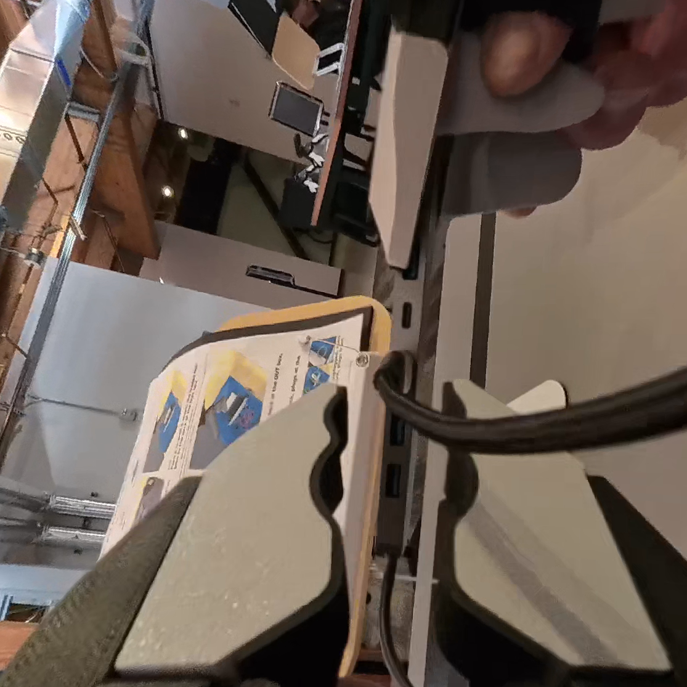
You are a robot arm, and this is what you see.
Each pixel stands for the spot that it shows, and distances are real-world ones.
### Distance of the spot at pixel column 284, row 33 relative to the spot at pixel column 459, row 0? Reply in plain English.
About 301.0 centimeters, straight-line.

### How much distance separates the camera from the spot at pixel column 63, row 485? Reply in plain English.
Approximately 432.8 centimeters.

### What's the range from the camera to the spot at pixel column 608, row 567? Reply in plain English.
Approximately 6.6 centimeters.

